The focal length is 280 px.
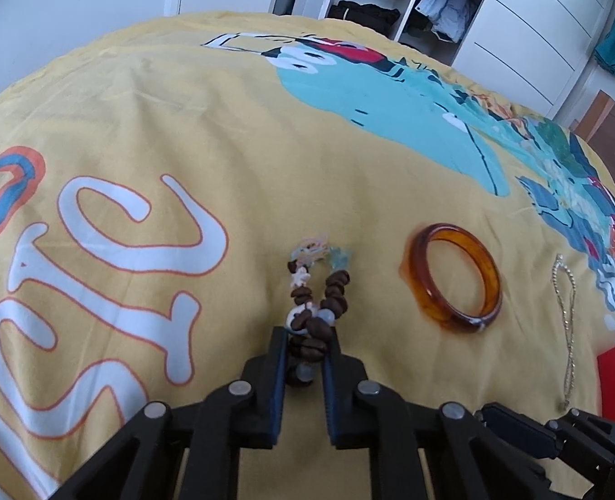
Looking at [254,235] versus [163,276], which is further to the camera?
[254,235]

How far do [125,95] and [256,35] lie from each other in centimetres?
36.4

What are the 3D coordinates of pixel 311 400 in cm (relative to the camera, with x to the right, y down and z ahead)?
(0.2, 6.2, 10.3)

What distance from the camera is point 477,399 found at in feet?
0.381

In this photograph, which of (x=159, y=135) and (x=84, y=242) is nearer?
(x=84, y=242)

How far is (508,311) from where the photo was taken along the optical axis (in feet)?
0.513

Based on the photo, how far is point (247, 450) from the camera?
8.3 centimetres

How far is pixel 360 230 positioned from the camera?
162mm

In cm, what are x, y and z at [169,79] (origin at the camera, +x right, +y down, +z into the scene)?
(-13.5, -17.1, 21.2)

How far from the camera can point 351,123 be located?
23.3 cm

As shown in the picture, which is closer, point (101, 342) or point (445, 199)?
point (101, 342)

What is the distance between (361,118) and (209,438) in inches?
10.61

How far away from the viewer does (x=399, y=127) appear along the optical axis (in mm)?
260

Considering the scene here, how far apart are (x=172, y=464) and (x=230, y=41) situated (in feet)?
1.636

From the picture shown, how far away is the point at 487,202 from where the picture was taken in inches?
8.82

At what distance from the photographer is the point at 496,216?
21.6cm

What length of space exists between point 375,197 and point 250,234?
0.289 feet

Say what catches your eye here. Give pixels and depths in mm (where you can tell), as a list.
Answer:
- brown wooden-bead bracelet [315, 305]
- glossy amber bangle [455, 282]
- yellow printed bedspread [227, 147]: 171 mm
